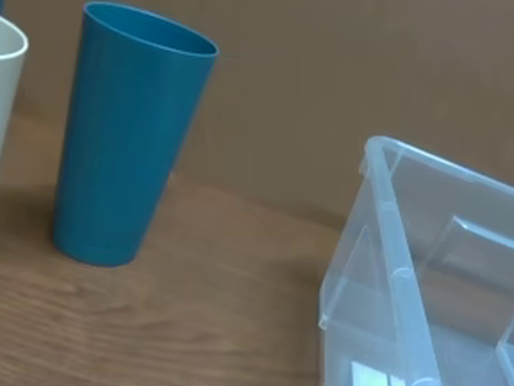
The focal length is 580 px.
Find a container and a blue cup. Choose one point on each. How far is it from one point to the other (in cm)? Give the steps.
Container: pixel (513, 318), depth ≈ 51.1 cm
Blue cup: pixel (147, 59), depth ≈ 33.7 cm
Gap in the image plane ≈ 34.5 cm
Depth gap = 51.1 − 33.7 = 17.4 cm
Straight-line distance = √(gap in the image plane² + depth gap²) = √(34.5² + 17.4²) = 38.6 cm
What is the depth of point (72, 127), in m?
0.379
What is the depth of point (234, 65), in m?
0.559
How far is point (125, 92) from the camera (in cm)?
34.8
